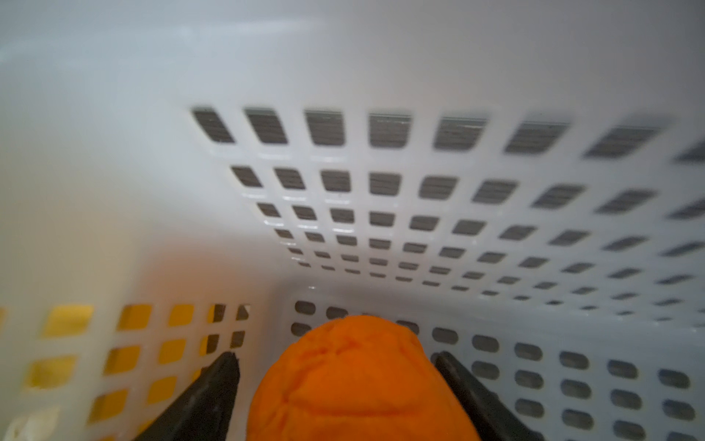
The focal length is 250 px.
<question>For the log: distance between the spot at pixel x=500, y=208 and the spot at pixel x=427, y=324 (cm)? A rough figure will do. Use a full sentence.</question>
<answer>The estimated distance from the spot at pixel x=427, y=324 to the spot at pixel x=500, y=208 is 7 cm.</answer>
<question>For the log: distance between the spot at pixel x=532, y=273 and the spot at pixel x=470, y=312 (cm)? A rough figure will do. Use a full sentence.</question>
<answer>The estimated distance from the spot at pixel x=470, y=312 to the spot at pixel x=532, y=273 is 4 cm.</answer>
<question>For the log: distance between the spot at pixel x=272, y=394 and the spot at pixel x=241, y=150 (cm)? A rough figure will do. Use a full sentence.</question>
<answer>The estimated distance from the spot at pixel x=241, y=150 to the spot at pixel x=272, y=394 is 6 cm.</answer>
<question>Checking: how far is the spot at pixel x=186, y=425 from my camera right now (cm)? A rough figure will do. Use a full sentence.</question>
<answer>The spot at pixel x=186, y=425 has a depth from the camera of 6 cm.</answer>
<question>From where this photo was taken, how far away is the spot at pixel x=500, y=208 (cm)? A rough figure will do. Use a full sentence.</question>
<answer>In this image, the depth of the spot at pixel x=500, y=208 is roughly 5 cm.</answer>
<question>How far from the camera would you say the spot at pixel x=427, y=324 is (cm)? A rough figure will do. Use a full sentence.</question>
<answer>In this image, the depth of the spot at pixel x=427, y=324 is roughly 11 cm.</answer>
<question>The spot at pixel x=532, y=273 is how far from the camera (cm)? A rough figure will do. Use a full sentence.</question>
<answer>The estimated depth of the spot at pixel x=532, y=273 from the camera is 7 cm.</answer>
